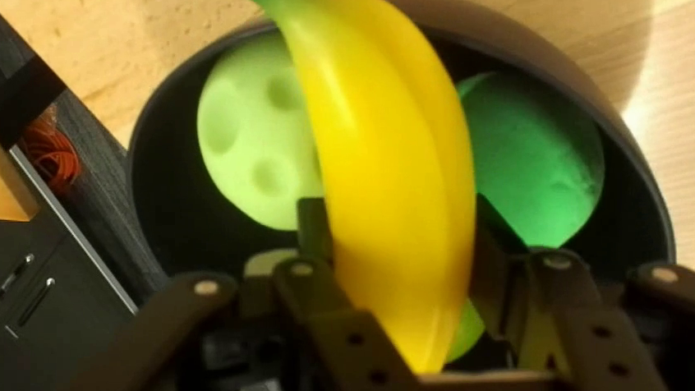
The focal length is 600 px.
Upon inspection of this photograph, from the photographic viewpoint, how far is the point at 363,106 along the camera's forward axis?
0.424 ft

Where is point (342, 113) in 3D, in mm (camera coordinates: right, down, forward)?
(-1, -17, 130)

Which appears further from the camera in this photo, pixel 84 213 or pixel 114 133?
pixel 84 213

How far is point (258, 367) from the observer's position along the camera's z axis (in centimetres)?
11.4

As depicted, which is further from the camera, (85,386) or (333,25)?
(333,25)

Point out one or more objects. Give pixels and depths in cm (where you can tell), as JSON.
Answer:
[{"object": "yellow banana", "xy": [393, 129], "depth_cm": 13.0}, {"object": "pale green dimpled ball", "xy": [245, 129]}]

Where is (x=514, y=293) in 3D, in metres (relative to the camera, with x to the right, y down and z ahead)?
(0.035, 0.021, 0.130)

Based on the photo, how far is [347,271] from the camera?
143mm

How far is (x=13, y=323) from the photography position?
1.245 m

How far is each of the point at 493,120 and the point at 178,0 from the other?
13.1 centimetres

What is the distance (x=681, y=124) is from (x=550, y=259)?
0.392 feet

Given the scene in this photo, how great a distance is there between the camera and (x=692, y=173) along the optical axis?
22.4 cm

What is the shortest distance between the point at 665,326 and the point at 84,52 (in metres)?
0.245

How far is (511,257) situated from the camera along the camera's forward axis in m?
0.132

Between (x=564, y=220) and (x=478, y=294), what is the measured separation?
2.03 inches

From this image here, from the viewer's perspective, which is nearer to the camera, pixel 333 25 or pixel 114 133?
pixel 333 25

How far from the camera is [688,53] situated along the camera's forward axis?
0.197 m

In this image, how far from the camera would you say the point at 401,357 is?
0.088m
